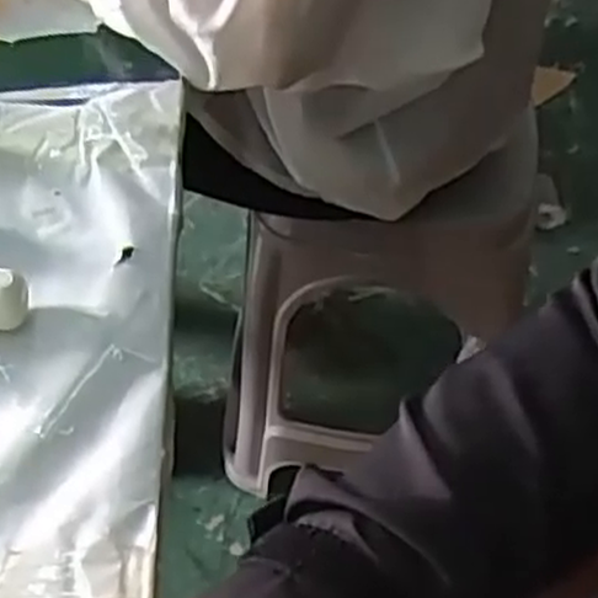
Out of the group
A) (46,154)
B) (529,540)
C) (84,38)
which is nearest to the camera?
(529,540)

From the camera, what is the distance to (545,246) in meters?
1.53

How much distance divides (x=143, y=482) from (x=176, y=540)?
2.689 feet

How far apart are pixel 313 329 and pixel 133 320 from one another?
36.45 inches

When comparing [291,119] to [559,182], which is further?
[559,182]

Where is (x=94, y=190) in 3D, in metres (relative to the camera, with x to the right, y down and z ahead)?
(-0.115, -0.061, 0.534)

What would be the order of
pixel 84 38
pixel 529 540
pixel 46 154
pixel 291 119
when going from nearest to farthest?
pixel 529 540 → pixel 46 154 → pixel 84 38 → pixel 291 119

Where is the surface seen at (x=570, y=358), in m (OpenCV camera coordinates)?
(0.095, 0.022, 0.348)

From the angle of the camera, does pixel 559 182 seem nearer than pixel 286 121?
No

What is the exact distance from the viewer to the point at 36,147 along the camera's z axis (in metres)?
0.56

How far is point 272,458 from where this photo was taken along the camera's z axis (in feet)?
3.86

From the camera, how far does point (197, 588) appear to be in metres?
1.14

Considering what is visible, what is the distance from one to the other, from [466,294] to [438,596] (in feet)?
2.14

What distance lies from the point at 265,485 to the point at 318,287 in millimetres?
348

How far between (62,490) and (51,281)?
4.98 inches

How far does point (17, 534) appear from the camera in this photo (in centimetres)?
38.8

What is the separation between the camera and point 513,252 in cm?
93.2

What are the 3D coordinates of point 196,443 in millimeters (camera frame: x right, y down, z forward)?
(-142, 200, 1304)

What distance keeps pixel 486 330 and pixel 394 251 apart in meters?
0.12

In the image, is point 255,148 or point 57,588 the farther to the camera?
point 255,148

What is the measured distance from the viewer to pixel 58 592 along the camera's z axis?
0.37 metres

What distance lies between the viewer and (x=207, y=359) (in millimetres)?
1392

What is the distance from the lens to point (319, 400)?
1.36m
